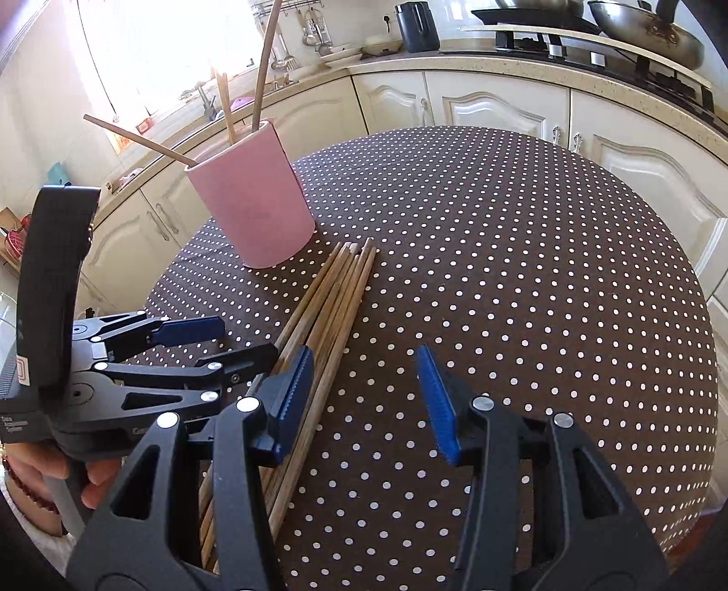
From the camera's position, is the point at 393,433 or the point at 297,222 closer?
the point at 393,433

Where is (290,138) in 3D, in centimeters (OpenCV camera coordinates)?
(-26.7, -50.5, 88.5)

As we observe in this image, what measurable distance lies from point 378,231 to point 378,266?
0.041 meters

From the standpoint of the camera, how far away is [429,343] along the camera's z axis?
5.91 inches

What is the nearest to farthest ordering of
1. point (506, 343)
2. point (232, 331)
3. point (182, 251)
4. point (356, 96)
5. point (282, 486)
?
1. point (282, 486)
2. point (506, 343)
3. point (232, 331)
4. point (182, 251)
5. point (356, 96)

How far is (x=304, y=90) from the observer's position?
0.802 metres

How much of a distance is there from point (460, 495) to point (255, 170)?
0.236 m

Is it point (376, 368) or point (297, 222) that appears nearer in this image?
point (376, 368)

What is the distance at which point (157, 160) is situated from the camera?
0.684m

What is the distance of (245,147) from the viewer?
0.564 feet

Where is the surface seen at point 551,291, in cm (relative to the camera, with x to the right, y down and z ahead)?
(11.6, 0.7, 14.7)

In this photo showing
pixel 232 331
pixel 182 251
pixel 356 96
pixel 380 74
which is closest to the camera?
pixel 232 331

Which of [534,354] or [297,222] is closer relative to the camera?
[534,354]

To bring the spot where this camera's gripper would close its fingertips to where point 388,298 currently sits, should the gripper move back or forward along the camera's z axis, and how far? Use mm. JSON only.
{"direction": "forward", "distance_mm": 49}

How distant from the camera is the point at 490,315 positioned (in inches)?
5.94

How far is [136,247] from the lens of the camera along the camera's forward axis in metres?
0.762

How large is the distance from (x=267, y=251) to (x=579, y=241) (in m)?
0.253

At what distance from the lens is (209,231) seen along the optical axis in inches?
12.88

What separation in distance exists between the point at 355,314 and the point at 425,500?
4.56 inches

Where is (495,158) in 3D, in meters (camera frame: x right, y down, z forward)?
(0.145, -0.135, 0.267)

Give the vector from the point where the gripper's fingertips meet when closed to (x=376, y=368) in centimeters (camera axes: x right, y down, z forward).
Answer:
(0.5, 1.2, 1.9)

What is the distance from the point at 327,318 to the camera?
176mm

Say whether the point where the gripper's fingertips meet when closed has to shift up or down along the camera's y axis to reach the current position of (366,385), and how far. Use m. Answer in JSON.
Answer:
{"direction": "down", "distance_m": 0.020}

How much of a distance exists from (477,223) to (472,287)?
65 millimetres

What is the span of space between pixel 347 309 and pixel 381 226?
88 millimetres

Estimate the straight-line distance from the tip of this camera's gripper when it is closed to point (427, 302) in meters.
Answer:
0.059

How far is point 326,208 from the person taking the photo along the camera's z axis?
0.276 metres
